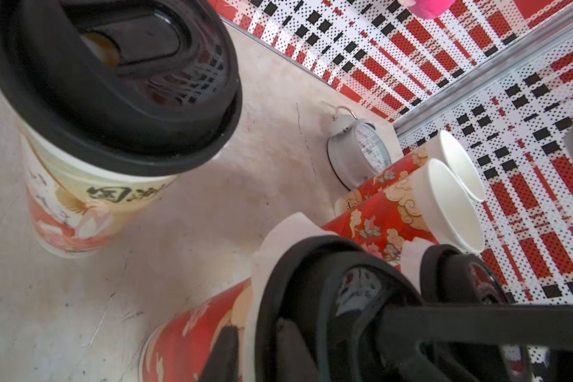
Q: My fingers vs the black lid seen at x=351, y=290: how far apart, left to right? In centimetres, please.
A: 3.4cm to the right
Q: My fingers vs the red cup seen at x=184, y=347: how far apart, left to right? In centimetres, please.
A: 3.8cm to the left
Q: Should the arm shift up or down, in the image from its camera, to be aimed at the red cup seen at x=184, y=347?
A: down
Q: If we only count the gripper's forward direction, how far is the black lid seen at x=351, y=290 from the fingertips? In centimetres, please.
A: 1.1cm
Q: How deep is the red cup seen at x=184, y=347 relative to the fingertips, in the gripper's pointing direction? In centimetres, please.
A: 3.5cm
